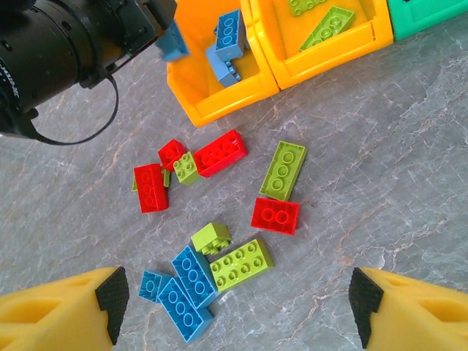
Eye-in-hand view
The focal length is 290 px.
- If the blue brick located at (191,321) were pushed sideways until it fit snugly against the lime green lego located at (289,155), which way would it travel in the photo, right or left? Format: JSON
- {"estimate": "right"}
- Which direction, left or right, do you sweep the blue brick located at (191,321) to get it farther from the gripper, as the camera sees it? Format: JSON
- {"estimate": "left"}
